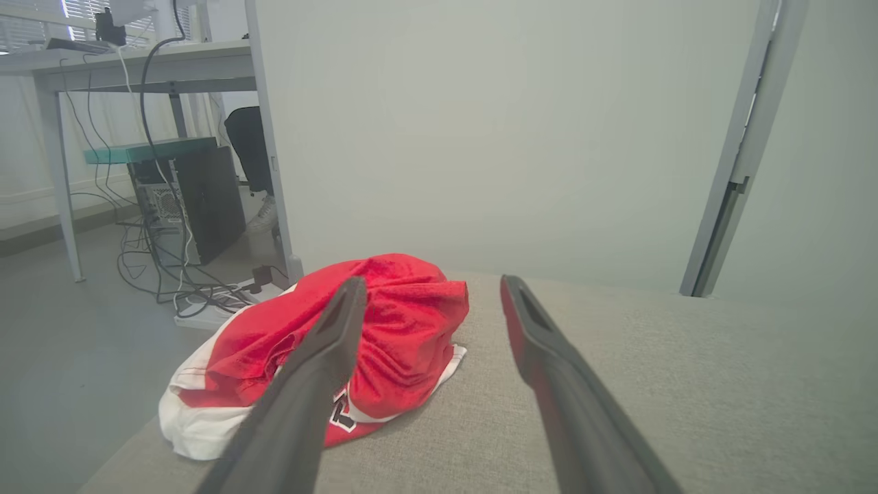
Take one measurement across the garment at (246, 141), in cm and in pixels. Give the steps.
Actual size ~ 31.7 cm
Opposite edges: (240, 108), (255, 191)
Size in the image = sqrt((255 - 240)**2 + (191 - 108)**2) = 84 px
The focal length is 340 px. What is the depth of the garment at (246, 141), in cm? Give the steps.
Depth = focal length * actual size / size in the image = 340 * 31.7 / 84 = 128.3 cm
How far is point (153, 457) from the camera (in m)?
0.25
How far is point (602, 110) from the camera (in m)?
0.63
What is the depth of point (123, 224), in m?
1.89
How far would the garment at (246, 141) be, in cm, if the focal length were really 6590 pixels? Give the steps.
Depth = focal length * actual size / size in the image = 6590 * 31.7 / 84 = 2486.9 cm
